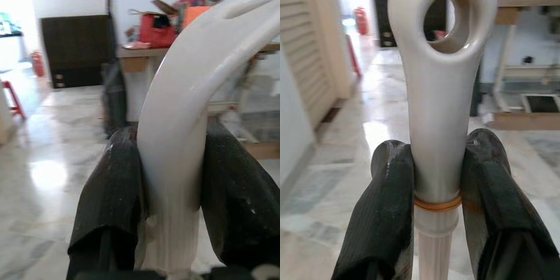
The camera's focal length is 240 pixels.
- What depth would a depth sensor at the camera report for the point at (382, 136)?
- about 1446 mm
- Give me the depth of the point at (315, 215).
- about 986 mm
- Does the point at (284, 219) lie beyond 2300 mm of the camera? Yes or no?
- no
